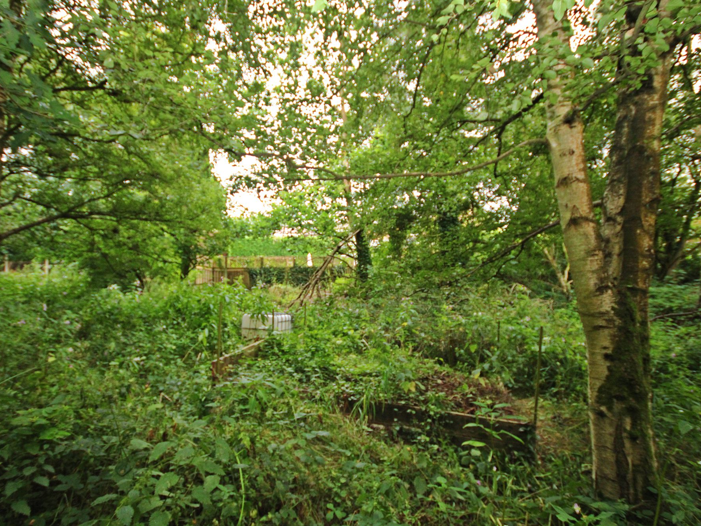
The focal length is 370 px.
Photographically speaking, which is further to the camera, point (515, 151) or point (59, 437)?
point (515, 151)

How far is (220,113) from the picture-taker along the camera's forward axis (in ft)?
10.3

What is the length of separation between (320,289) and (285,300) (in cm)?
135

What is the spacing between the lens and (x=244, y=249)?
18.0m

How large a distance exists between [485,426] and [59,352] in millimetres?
3562

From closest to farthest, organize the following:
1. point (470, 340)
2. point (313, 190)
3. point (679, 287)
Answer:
point (470, 340)
point (679, 287)
point (313, 190)

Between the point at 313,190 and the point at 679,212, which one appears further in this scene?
the point at 313,190

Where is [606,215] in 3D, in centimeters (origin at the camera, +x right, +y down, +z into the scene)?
(172, -32, 258)

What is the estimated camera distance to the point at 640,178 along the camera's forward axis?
247 centimetres

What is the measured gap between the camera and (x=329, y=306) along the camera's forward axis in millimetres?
6658

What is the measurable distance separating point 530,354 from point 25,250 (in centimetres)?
622

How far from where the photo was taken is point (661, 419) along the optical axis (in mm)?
3034

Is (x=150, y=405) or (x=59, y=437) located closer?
(x=59, y=437)

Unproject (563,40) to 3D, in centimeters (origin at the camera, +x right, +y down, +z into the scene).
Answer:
(142, -149, 255)

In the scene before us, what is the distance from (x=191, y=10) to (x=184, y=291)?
3.85 m

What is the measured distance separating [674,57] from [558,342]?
2.85 metres

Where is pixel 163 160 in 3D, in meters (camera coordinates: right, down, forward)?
(-1.92, -1.05, 3.73)

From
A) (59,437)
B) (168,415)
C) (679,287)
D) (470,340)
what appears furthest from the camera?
(679,287)

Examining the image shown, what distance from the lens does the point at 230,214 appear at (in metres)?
10.8

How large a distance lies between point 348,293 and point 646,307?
4.61 metres

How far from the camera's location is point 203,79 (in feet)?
10.7

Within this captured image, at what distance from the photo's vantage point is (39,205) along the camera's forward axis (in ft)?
13.7

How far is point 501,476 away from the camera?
2.75m
